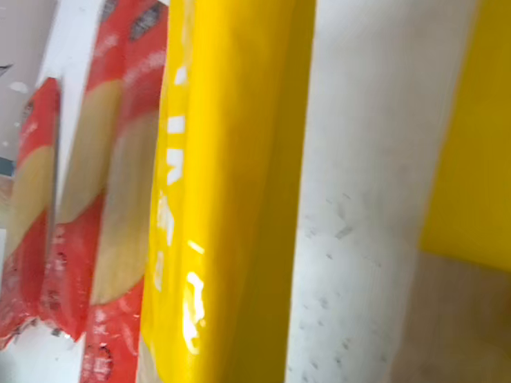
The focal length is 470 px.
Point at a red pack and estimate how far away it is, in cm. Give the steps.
Position in the image: (34, 172)
Endpoints: (15, 335), (45, 81)
Size in pixels = sqrt((45 - 15)^2 + (335 - 81)^2) = 256 px
Real size ≈ 28.6 cm
Distance = focal length * real size / size in pixels = 470 * 28.6 / 256 = 52.5 cm
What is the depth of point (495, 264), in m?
0.11
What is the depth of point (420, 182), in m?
0.16
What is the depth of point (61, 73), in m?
0.61
